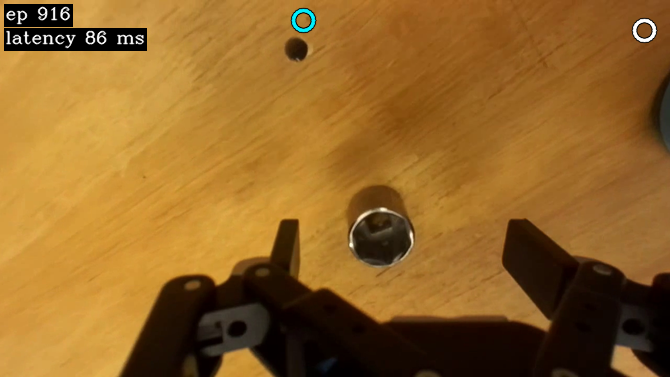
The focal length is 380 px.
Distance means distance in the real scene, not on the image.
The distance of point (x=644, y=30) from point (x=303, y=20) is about 135 millimeters.
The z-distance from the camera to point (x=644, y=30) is 152 millimeters.
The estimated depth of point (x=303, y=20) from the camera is 156 millimeters.
